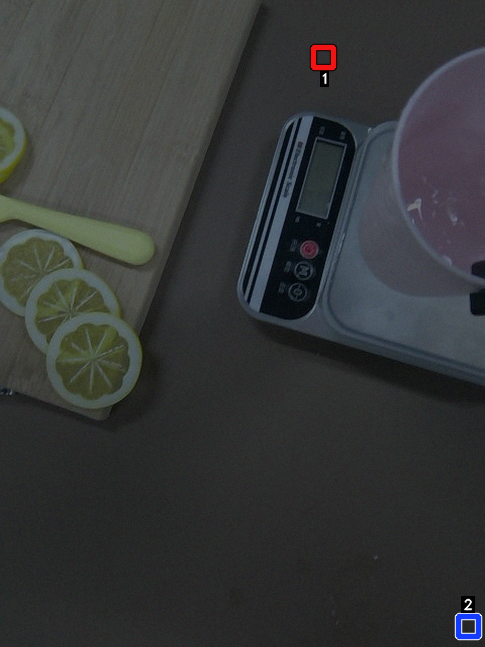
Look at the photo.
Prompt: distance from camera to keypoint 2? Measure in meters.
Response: 0.308 m

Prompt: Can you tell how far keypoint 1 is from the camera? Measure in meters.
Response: 0.353 m

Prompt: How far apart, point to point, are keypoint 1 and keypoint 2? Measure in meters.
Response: 0.412 m

